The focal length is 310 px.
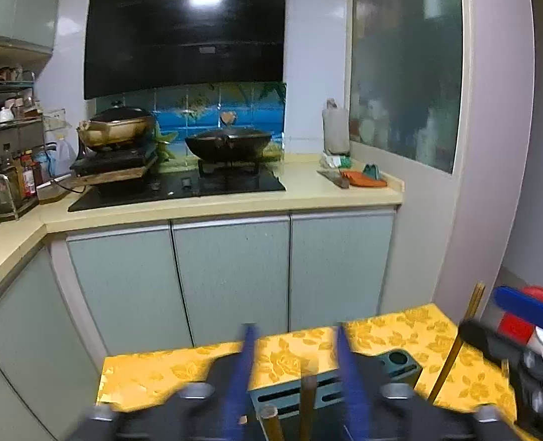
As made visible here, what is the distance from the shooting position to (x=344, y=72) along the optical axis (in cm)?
133.8

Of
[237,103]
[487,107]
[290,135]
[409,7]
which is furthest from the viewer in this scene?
[290,135]

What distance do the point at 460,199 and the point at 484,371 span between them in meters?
0.482

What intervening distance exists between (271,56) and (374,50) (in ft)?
1.380

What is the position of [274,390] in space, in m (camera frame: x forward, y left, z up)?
(0.222, -0.001, -0.137)

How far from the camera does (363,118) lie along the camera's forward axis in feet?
4.128

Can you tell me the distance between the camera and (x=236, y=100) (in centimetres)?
130.9

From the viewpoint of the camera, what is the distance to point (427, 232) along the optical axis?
2.808 feet

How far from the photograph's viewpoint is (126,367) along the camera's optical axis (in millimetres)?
426

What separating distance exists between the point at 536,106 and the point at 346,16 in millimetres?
1354

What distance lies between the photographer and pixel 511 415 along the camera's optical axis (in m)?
0.287

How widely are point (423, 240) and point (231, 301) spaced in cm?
66.4

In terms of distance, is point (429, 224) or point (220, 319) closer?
point (429, 224)

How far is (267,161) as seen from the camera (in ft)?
4.687

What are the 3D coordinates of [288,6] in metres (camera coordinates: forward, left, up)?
(1.182, -0.059, 1.009)

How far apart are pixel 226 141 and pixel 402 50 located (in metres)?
0.690

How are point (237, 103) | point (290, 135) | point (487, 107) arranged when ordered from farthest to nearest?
point (290, 135) → point (237, 103) → point (487, 107)

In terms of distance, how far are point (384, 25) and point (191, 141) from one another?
86.1cm

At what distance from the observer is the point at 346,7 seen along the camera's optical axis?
1.214 m

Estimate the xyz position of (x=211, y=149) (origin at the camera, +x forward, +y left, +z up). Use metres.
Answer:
(0.989, 0.197, 0.235)

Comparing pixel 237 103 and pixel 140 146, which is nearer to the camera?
pixel 140 146

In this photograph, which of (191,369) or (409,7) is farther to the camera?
(409,7)

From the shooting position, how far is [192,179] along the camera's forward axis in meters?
1.114
